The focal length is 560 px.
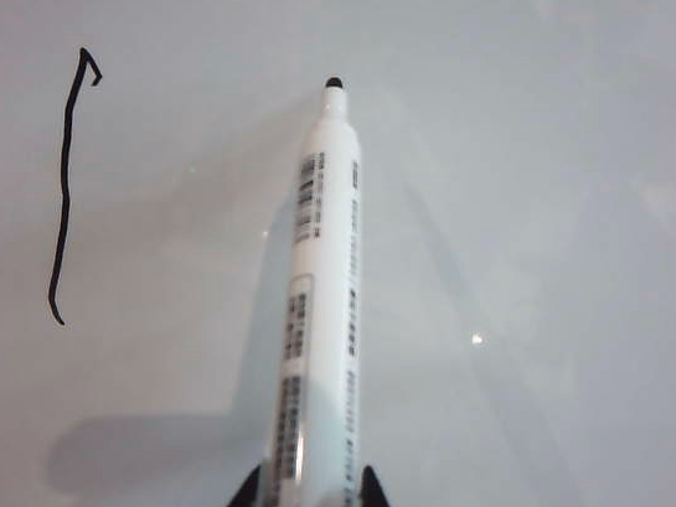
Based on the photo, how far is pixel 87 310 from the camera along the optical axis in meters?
0.236

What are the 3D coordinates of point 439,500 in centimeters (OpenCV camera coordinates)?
(4.0, 9.8, 22.2)

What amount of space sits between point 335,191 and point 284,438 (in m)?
0.054

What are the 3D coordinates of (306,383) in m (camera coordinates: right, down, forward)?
(-0.005, 0.023, 0.101)

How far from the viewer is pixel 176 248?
0.740ft

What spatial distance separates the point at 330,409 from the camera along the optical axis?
9.9 cm

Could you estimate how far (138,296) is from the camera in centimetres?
23.0

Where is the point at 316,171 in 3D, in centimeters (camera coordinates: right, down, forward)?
(-0.5, -1.8, 12.7)

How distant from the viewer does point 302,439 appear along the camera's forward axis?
9.6 cm

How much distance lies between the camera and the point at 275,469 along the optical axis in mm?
94

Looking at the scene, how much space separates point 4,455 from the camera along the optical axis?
273 mm

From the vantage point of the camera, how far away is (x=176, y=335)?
0.758 feet

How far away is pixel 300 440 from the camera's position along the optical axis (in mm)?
95
